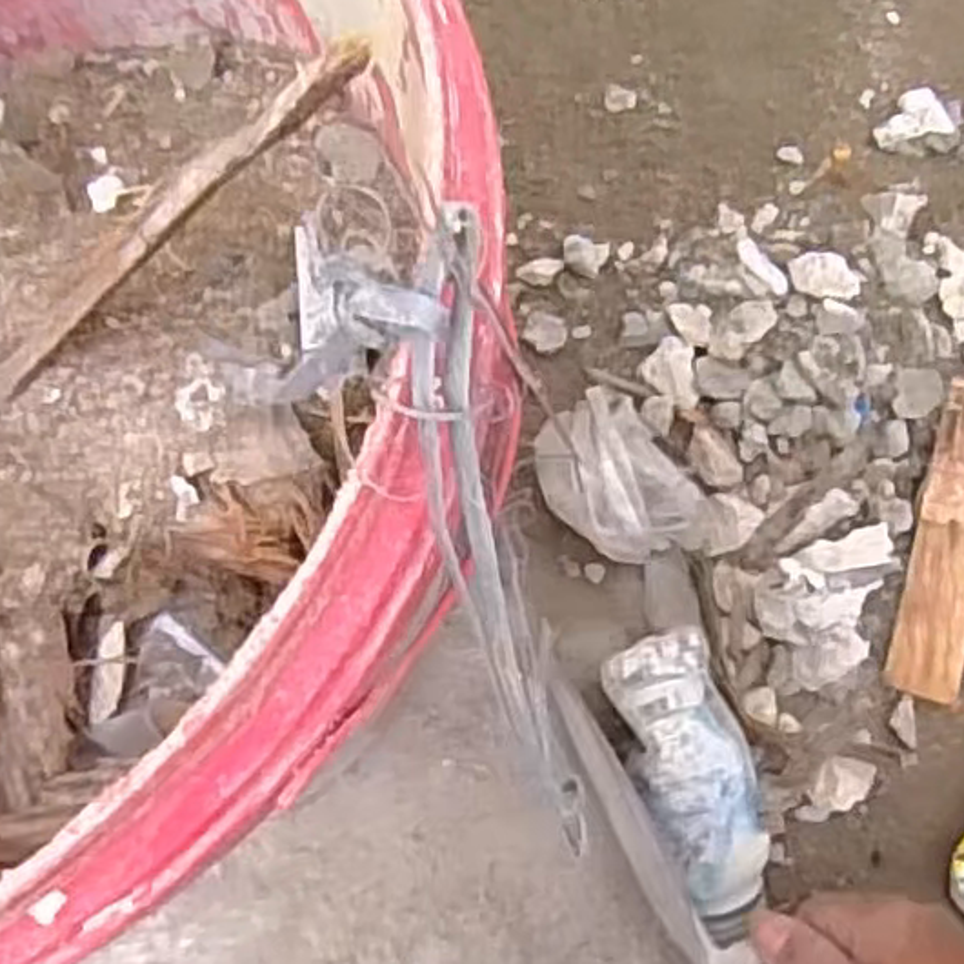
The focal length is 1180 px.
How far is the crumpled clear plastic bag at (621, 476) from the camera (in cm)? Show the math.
Endpoints: (579, 399), (697, 549)
True size: about 8.9 cm
Size in pixels = sqrt((697 - 579)^2 + (549 - 399)^2) = 191 px
Depth = focal length * true size / size in pixels = 1180 * 8.9 / 191 = 55.0 cm
